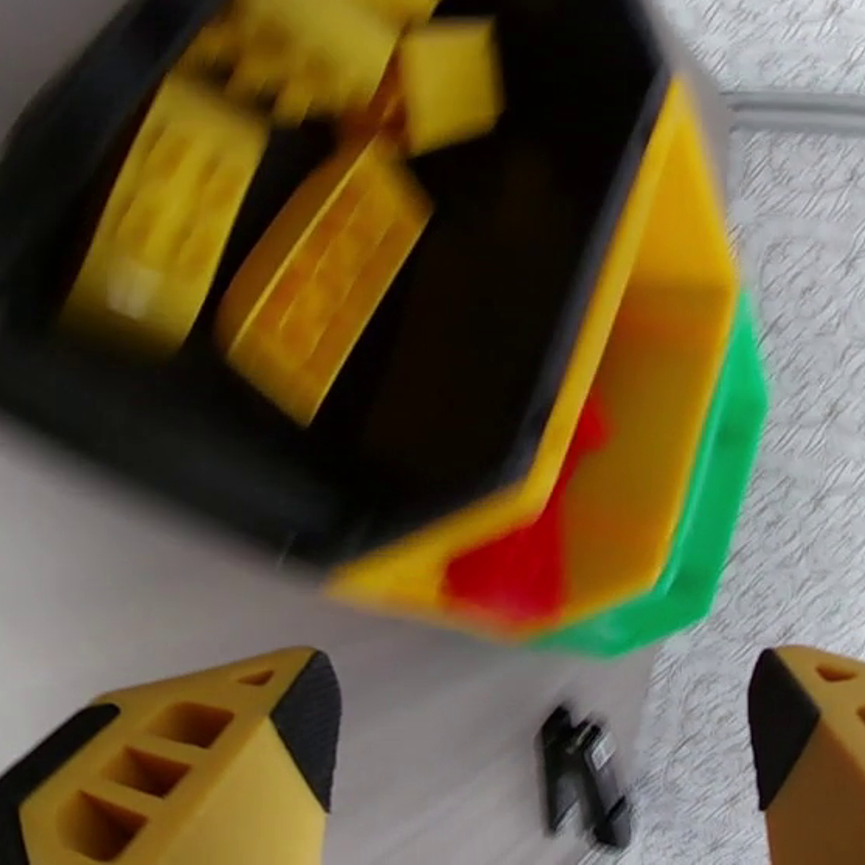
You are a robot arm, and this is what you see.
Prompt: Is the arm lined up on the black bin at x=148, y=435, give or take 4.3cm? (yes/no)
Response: No

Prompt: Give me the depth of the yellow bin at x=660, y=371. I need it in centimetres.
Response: 27.1

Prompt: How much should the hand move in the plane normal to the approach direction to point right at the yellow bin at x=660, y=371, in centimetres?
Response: right 5.6; down 3.7

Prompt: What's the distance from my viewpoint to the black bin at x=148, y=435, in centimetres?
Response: 9.9

